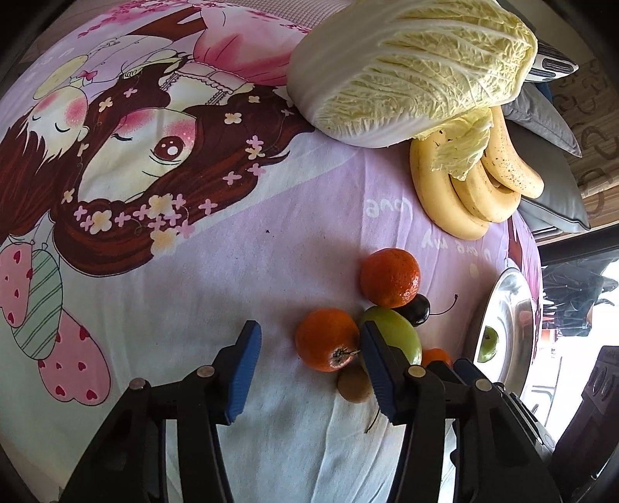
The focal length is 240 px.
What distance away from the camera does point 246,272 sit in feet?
0.420

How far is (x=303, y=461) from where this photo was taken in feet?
0.393

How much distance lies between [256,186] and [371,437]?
19.5 cm

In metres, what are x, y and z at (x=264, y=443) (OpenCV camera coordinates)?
(-0.027, 0.109, 0.114)

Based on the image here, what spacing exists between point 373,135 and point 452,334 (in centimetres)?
18.4

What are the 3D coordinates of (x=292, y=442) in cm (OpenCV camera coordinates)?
(-1.0, 11.2, 12.0)

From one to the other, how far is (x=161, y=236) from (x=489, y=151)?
238mm

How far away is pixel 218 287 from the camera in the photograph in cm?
12.1

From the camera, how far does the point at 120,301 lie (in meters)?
0.098

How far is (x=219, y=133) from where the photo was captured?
130mm

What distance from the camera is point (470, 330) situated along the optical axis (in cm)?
19.5

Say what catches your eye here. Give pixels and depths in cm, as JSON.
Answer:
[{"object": "green fruit", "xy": [394, 332], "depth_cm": 12.0}, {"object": "orange", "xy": [327, 341], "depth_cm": 11.5}]

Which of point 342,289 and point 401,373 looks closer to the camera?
point 401,373

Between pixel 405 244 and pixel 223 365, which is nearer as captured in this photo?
pixel 223 365

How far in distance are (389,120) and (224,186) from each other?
0.106 metres

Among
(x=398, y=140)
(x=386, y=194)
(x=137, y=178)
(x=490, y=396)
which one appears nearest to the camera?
(x=490, y=396)

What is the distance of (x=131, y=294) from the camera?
0.101m

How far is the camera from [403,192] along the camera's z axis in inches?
7.17
